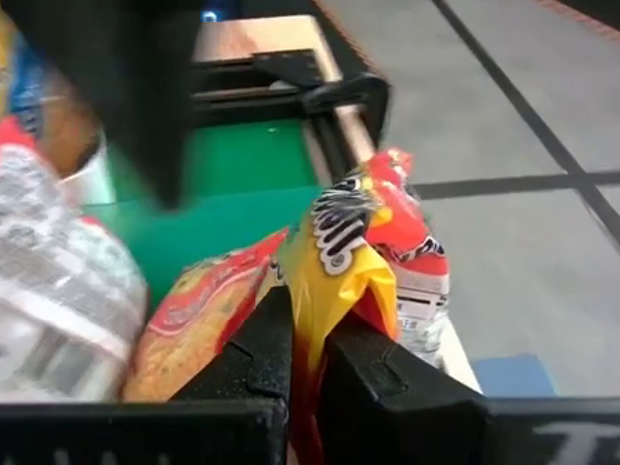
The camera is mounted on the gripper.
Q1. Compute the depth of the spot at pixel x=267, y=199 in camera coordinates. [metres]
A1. 0.248m

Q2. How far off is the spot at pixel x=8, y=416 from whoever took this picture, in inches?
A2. 1.3in

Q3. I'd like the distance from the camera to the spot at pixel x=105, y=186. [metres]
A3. 0.236m

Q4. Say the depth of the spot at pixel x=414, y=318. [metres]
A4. 0.115m

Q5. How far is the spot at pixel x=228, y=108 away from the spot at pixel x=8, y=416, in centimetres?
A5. 35.7cm

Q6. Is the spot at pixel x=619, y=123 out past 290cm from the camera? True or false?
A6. false

